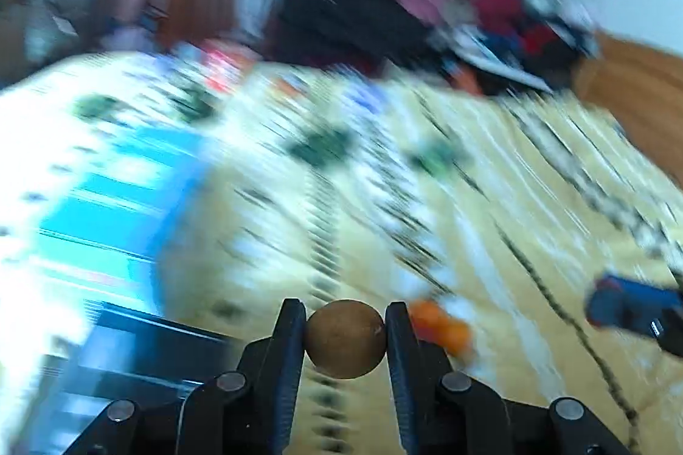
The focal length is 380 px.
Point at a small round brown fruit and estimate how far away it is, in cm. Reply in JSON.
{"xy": [345, 338], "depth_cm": 10.5}
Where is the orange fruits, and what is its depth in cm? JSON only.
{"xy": [441, 329], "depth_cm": 36.0}
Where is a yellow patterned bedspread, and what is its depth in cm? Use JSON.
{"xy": [472, 238], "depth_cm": 54.1}
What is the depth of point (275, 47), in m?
1.440
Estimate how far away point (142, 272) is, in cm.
17.4
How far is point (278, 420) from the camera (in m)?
0.068
